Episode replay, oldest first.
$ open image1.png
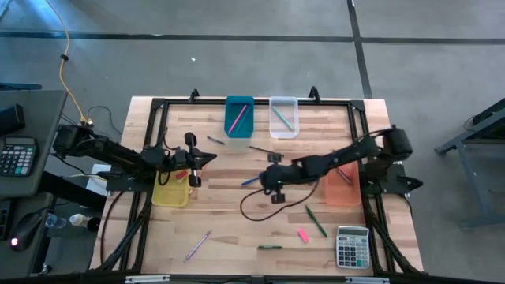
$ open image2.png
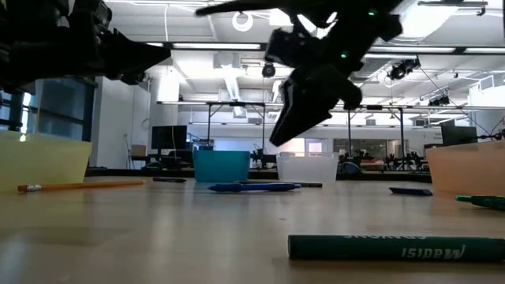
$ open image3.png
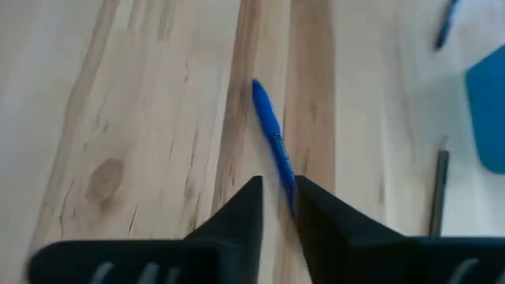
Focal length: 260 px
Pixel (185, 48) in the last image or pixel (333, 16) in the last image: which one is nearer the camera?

Pixel (185, 48) in the last image

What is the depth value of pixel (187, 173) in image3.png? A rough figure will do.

16 cm

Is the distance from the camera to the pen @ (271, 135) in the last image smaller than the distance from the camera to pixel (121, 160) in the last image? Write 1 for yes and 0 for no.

0

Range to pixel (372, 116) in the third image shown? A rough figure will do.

21 cm

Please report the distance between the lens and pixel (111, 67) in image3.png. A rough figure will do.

17 cm

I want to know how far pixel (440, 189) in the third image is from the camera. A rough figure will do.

21 cm

